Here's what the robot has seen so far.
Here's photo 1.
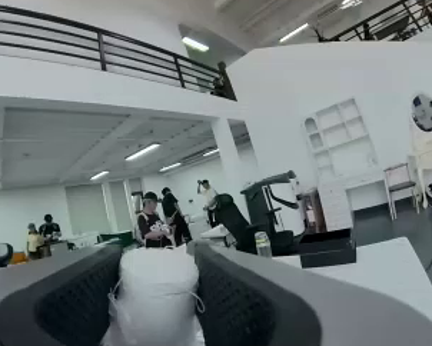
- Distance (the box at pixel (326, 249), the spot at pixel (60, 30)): 3.2 m
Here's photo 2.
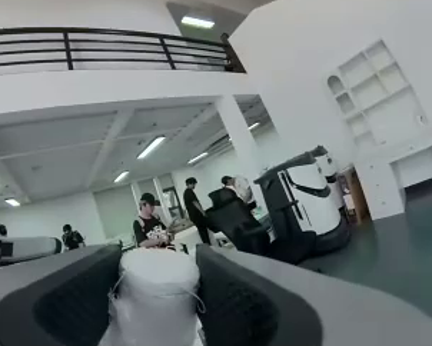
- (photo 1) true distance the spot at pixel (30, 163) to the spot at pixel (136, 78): 3.1 m
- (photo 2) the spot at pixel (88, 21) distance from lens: 2.2 m
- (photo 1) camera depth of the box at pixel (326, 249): 0.9 m
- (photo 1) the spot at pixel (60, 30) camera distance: 1.8 m
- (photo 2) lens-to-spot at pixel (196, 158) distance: 6.7 m
